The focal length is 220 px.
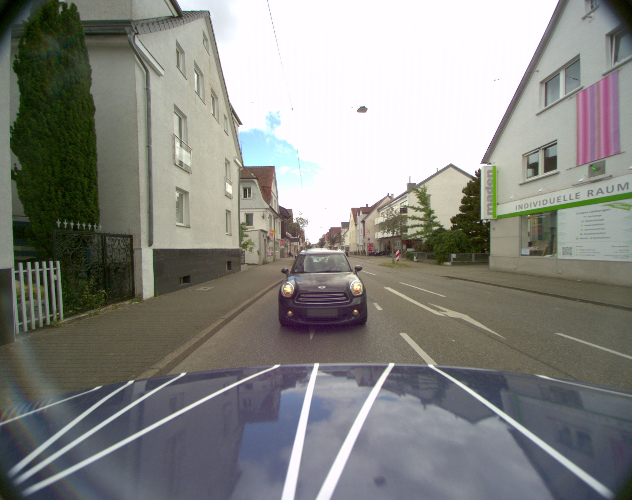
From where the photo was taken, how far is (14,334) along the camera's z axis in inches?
144

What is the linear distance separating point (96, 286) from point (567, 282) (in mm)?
16264

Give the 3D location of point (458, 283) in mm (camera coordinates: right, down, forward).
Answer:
(6759, 1487, 10594)

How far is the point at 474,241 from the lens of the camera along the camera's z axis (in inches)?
689

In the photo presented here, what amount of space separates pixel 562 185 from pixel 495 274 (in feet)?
16.4

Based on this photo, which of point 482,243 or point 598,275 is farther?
point 482,243

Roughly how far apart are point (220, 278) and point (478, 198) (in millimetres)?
19834

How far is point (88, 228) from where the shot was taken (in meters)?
5.06

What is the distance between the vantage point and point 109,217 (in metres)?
6.11

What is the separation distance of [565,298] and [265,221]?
22.2 metres

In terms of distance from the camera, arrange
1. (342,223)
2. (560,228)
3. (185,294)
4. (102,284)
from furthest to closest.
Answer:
(342,223) → (560,228) → (185,294) → (102,284)

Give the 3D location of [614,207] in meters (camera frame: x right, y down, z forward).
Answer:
(10.66, -1.61, 7.96)

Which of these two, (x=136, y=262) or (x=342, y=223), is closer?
(x=136, y=262)

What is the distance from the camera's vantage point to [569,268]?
9347 millimetres

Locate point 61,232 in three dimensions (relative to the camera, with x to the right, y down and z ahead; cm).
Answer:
(-539, -41, 468)

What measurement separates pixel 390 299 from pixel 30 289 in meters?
8.18

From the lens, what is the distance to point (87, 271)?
201 inches

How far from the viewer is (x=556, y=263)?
9818mm

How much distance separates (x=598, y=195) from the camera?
8.34 meters

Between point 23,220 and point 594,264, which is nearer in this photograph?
point 23,220

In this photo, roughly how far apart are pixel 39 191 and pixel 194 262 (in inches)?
194

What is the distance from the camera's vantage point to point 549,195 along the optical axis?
33.2 ft

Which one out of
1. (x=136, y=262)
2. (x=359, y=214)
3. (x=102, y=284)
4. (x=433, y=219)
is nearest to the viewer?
(x=102, y=284)
